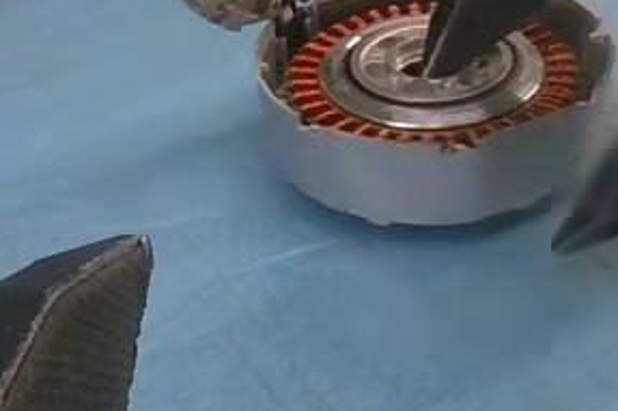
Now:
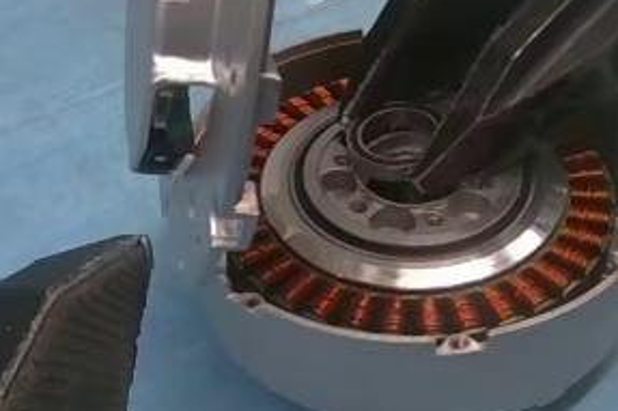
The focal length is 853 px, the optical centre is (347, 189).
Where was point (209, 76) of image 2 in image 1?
moved
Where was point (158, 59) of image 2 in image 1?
moved
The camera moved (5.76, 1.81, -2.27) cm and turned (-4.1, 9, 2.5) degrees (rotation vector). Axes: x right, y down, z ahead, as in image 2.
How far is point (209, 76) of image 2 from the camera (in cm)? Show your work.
Match in image 1: it moved, so can't triangulate
Depth ≈ 10.6 cm
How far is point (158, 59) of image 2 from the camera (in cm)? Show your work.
Match in image 1: it moved, so can't triangulate
Depth ≈ 10.5 cm
